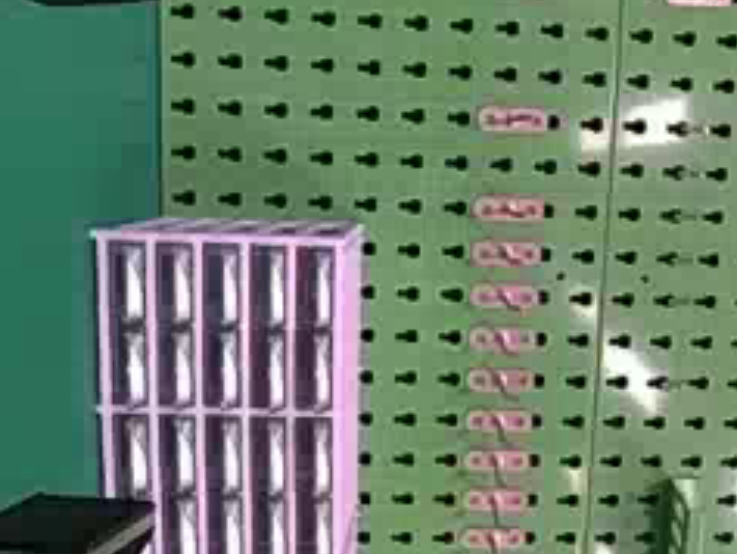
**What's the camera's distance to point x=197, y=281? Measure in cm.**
62.3 centimeters

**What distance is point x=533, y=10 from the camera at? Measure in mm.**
702 millimeters

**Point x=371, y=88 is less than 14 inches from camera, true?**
Nope

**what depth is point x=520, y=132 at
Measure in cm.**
72.5 centimeters

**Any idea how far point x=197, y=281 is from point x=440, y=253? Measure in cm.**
26.8 centimeters

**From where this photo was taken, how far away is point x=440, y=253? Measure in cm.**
75.8 centimeters

